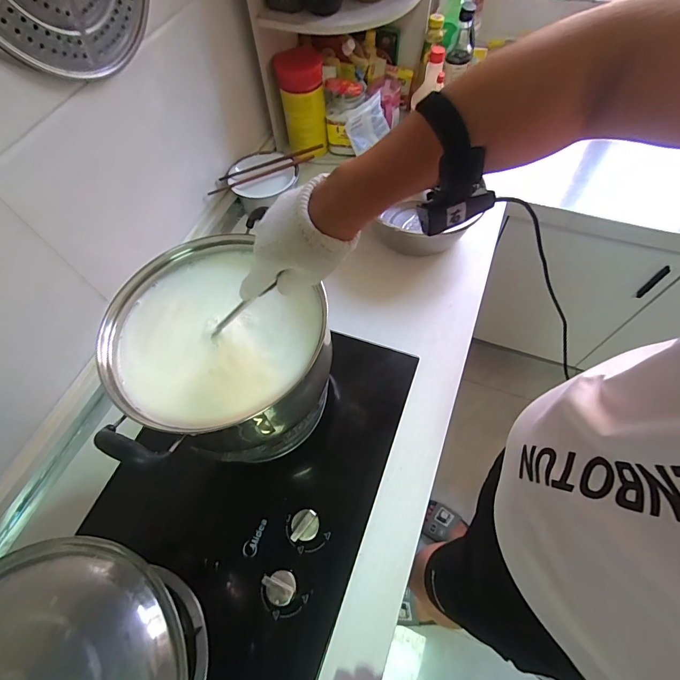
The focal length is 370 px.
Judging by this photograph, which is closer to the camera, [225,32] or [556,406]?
[556,406]

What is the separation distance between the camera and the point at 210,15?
697 millimetres

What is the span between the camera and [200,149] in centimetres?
75.0

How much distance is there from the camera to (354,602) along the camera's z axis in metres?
0.51

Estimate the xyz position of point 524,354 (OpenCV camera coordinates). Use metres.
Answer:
(0.727, 0.056, 1.472)

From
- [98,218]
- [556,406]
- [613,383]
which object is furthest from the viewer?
[98,218]

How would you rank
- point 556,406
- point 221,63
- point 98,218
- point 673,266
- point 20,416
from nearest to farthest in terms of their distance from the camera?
point 556,406, point 20,416, point 98,218, point 221,63, point 673,266

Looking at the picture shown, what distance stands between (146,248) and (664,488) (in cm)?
84.7

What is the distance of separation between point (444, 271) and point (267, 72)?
1.853 ft

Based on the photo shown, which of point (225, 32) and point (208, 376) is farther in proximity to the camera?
point (225, 32)

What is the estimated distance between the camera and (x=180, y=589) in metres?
0.52

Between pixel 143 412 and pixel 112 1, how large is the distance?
53.3 cm

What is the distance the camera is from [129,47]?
0.53 meters

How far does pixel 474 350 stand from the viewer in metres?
1.50

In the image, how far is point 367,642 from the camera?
0.49 m

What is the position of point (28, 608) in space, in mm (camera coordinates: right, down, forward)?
(-313, 270, 376)

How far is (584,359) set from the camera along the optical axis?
126.3 centimetres

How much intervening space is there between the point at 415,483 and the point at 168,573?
37.7cm

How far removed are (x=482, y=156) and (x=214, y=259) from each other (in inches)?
14.73

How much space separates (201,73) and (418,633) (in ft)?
4.97

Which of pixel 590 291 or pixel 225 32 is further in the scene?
pixel 590 291

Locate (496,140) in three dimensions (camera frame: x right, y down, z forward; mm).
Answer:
(124, -159, 298)

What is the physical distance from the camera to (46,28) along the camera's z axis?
431 millimetres
